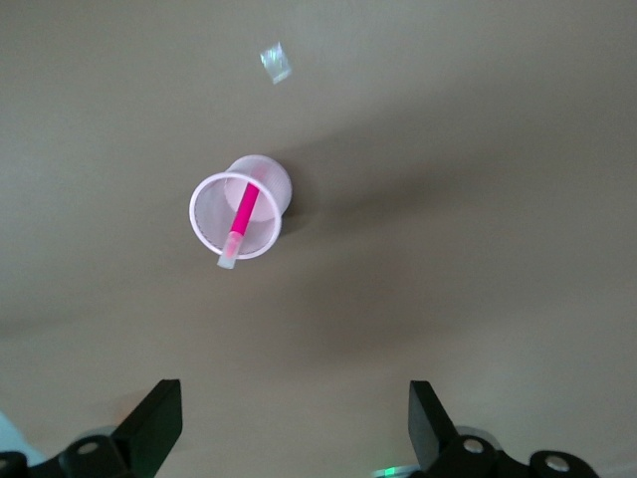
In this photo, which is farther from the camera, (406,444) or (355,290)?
(406,444)

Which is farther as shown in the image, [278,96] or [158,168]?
[158,168]

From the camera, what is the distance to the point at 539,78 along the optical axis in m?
0.378

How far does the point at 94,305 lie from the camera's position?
0.550m

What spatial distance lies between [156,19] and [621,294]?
616 mm

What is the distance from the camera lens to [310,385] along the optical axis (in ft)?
1.921

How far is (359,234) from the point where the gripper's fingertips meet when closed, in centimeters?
31.7

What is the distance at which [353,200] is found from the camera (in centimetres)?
45.0

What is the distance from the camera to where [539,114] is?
392 mm

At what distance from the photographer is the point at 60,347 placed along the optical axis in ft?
1.946

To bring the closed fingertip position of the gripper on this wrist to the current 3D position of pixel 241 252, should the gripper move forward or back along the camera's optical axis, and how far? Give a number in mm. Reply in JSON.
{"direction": "forward", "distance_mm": 230}

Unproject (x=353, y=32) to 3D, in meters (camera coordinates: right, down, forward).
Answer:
(0.031, -0.205, 0.373)

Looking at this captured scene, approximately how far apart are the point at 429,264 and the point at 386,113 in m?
0.190

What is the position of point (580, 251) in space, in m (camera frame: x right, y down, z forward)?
(0.308, 0.010, 0.455)

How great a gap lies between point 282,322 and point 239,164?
0.236 metres

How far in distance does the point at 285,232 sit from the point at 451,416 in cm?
38.9

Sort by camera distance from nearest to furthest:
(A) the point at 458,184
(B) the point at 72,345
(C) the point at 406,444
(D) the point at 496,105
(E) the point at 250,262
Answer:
(D) the point at 496,105, (A) the point at 458,184, (E) the point at 250,262, (B) the point at 72,345, (C) the point at 406,444

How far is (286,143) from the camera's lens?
42.7 centimetres

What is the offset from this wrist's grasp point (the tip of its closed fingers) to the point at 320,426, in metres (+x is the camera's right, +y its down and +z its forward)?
(0.009, 0.236, 0.460)

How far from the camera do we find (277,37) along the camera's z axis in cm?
38.0

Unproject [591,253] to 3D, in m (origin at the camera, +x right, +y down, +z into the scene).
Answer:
(0.321, 0.012, 0.454)

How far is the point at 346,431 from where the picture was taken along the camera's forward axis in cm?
62.4

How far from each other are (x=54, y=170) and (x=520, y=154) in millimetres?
539

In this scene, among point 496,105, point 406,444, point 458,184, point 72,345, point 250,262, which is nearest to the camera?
point 496,105

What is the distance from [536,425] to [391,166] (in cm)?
46.9

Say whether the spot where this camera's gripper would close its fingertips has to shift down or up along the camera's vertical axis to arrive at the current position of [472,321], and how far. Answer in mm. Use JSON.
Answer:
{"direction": "down", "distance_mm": 41}
